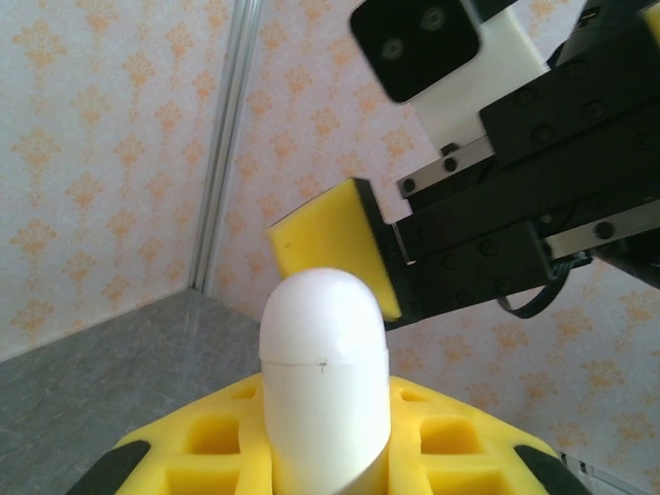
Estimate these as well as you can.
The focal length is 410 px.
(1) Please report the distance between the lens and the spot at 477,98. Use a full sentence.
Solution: Measured from the camera, the spot at 477,98 is 6.3 inches away.
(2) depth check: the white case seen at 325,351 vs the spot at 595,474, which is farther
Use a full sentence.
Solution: Checking the white case seen at 325,351 against the spot at 595,474, the farther from the camera turns out to be the spot at 595,474.
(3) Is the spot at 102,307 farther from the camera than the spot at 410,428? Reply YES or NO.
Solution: YES
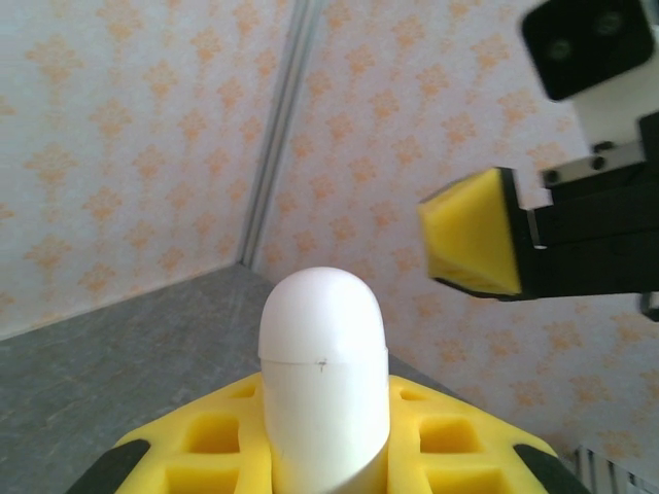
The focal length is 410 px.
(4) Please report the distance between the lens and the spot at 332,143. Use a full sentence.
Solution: Measured from the camera, the spot at 332,143 is 30.8 inches away.
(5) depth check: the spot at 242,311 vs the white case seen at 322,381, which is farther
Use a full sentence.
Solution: Checking the spot at 242,311 against the white case seen at 322,381, the farther from the camera turns out to be the spot at 242,311.
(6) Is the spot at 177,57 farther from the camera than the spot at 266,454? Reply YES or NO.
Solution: YES
